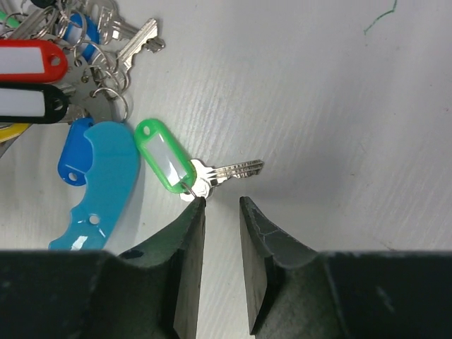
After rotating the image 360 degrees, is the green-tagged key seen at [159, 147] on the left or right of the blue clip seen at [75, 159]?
right
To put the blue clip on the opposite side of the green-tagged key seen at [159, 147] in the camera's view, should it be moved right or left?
right
